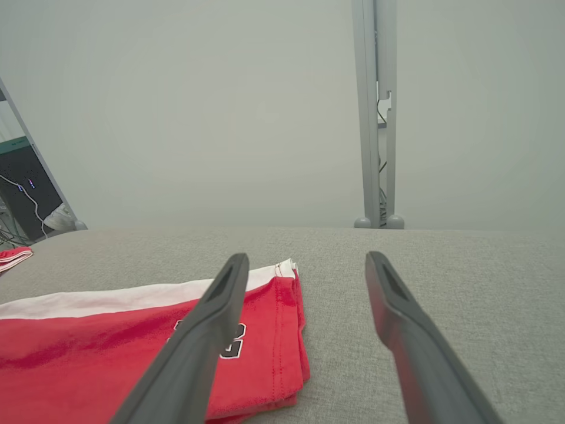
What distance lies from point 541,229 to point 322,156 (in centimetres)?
47.8

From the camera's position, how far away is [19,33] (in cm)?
77.5

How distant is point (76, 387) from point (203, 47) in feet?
2.094

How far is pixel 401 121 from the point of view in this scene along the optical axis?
0.571 m

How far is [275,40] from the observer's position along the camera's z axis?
583mm

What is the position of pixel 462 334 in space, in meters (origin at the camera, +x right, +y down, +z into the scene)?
(0.132, 0.089, 0.196)

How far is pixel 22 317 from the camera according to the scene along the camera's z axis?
0.255 m

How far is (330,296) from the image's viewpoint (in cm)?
26.0

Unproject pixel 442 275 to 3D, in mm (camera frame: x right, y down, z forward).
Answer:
(152, 60, 263)

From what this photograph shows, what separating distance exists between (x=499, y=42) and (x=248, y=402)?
0.617 meters

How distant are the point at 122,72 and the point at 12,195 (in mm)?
1245

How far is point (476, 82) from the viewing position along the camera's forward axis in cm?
49.6

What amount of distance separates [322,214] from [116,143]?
0.595 m

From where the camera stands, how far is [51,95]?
2.730ft

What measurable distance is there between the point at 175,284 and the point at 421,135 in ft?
1.707

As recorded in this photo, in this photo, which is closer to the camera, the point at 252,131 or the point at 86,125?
the point at 252,131

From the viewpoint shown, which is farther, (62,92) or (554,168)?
(62,92)

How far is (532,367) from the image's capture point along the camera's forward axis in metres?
0.165

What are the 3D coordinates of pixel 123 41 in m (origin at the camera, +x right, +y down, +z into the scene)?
(-0.352, -0.379, 0.692)

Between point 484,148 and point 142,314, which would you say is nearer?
point 142,314

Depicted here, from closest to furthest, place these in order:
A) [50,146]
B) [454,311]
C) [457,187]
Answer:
[454,311] < [457,187] < [50,146]

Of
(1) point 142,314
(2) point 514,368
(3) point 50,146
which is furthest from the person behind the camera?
(3) point 50,146

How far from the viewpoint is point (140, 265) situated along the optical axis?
0.382 m
